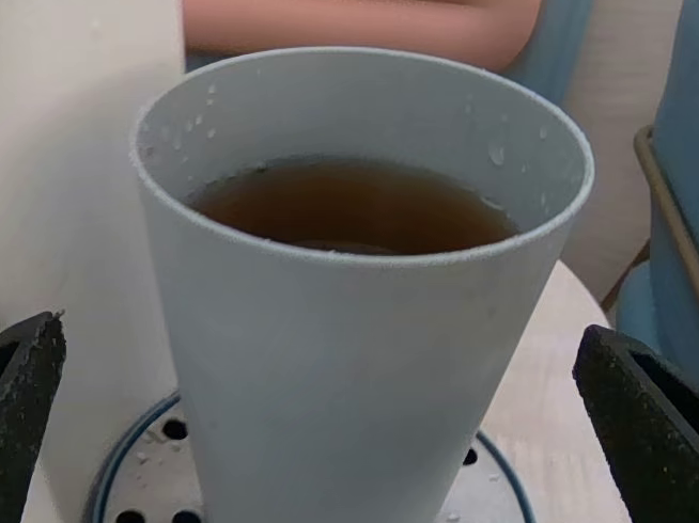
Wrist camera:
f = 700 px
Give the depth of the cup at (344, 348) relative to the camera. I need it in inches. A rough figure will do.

4 inches

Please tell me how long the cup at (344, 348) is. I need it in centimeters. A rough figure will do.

11 centimeters

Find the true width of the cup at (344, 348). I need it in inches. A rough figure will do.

3 inches

